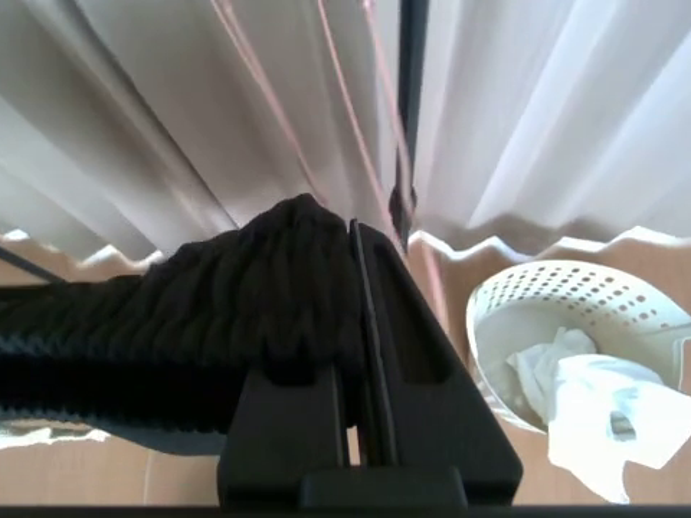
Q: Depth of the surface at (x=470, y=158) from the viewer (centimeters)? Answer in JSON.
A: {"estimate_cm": 99.6}
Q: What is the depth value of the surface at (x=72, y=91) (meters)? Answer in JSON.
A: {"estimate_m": 0.734}
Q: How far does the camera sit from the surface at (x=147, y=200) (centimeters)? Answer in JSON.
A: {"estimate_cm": 108.3}
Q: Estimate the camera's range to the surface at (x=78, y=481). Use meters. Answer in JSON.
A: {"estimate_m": 1.285}
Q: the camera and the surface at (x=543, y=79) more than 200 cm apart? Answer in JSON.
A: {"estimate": false}
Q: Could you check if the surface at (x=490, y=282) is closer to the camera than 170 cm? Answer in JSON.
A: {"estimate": true}
